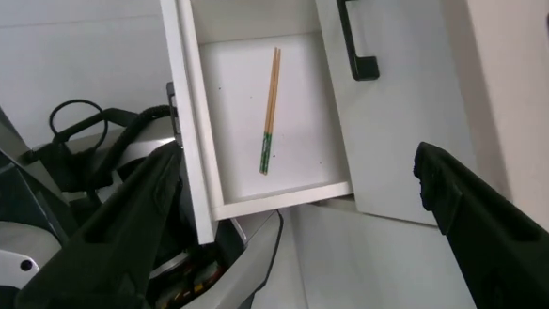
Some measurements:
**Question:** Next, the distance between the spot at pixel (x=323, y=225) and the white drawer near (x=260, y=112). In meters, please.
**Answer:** about 0.231 metres

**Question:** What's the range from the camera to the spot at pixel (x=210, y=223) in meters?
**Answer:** about 0.367 metres

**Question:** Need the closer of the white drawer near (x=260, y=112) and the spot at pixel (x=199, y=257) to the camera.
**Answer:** the white drawer near (x=260, y=112)

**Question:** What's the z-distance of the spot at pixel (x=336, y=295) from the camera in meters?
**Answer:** about 0.526 metres

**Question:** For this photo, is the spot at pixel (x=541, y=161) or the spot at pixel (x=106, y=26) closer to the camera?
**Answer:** the spot at pixel (x=541, y=161)

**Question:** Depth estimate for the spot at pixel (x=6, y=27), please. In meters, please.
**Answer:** about 0.900 metres

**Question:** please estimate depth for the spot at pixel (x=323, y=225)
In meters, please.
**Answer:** about 0.530 metres

